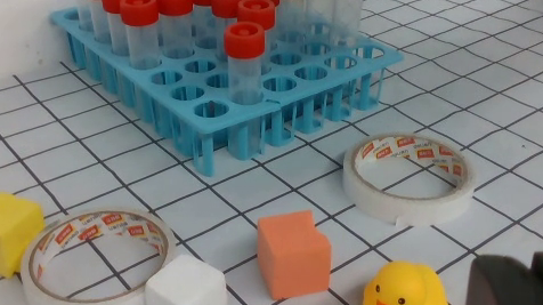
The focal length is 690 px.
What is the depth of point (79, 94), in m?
0.652
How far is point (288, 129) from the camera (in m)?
0.580
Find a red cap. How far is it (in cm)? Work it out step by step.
Location: (244, 35)
Opposite edges: (224, 40), (265, 40)
Size in the image = 265 − 224 = 41 px
True size ≈ 2.9 cm
Distance from the camera = focal length × true size ÷ size in the image = 690 × 2.9 ÷ 41 = 48.8 cm
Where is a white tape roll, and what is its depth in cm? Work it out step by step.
Location: (404, 211)
Opposite edges: (343, 179), (475, 179)
Size in the image = 475 − 343 = 132 px
True size ≈ 9.3 cm
Distance from the camera = focal length × true size ÷ size in the image = 690 × 9.3 ÷ 132 = 48.6 cm
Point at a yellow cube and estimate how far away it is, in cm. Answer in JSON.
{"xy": [0, 226], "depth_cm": 42.2}
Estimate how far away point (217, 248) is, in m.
0.459
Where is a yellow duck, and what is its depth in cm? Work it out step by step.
Location: (404, 304)
Opposite edges: (363, 303), (447, 303)
Size in the image = 447 − 363 = 84 px
True size ≈ 4.7 cm
Distance from the camera = focal length × true size ÷ size in the image = 690 × 4.7 ÷ 84 = 38.6 cm
